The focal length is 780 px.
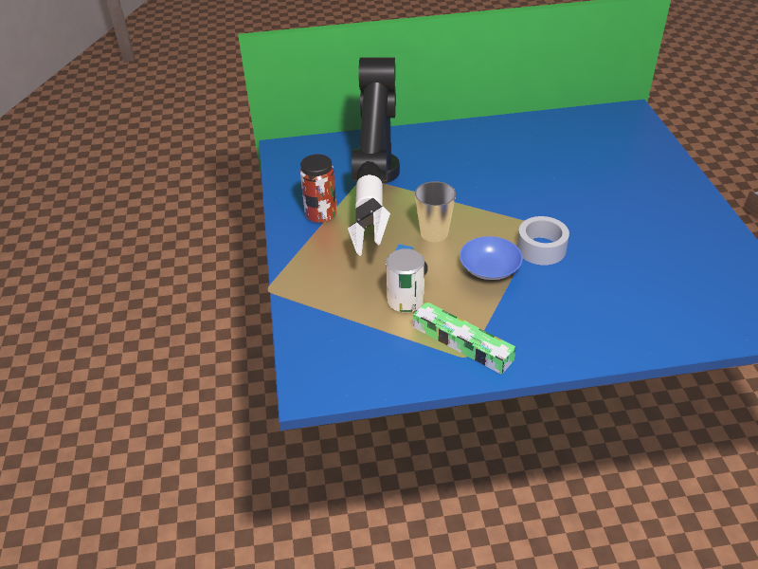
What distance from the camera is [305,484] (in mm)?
2115

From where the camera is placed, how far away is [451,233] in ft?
5.65

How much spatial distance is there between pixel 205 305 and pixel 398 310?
126.6 cm

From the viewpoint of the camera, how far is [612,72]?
80.83 inches

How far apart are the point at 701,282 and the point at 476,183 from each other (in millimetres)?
558

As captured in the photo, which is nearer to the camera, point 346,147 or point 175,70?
point 346,147

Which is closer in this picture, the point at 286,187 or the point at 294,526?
the point at 286,187

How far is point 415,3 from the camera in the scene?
4392 millimetres

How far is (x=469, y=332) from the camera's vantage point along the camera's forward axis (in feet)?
4.75

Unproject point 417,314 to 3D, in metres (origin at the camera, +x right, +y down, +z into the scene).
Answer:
(0.073, 0.057, 1.487)

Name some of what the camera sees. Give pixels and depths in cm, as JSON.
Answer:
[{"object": "can", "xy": [406, 280], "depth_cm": 148.0}, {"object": "jar", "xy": [318, 188], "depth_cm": 169.0}]

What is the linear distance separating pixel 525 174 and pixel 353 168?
444mm

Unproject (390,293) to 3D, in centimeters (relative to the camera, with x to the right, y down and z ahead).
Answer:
(2.3, 1.8, 152.3)

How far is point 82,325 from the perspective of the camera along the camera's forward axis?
2586mm

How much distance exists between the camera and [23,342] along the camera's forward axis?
8.321 feet

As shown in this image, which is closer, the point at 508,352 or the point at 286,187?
the point at 508,352

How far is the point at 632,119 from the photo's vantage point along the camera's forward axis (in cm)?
204.9

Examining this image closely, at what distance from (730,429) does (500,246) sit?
1.04m
